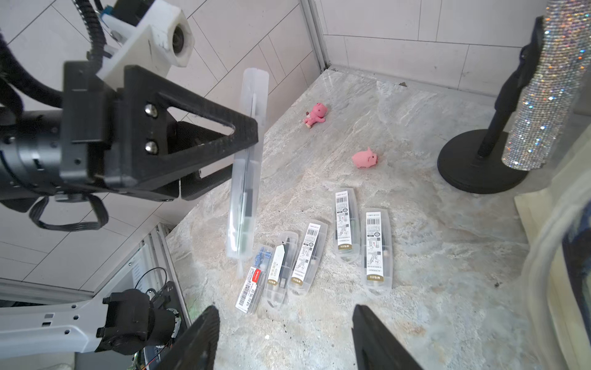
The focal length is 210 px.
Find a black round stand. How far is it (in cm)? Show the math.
Location: (475, 174)
Edges: (463, 133), (494, 193)
Apparent span = sqrt((494 - 463)^2 + (193 - 133)^2) = 68 px
Actual span ≈ 11.1 cm
Distance from the camera = focal length * actual span / apparent span = 210 * 11.1 / 68 = 34.3 cm
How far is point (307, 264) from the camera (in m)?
0.392
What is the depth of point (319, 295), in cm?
36.8
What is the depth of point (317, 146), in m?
0.542
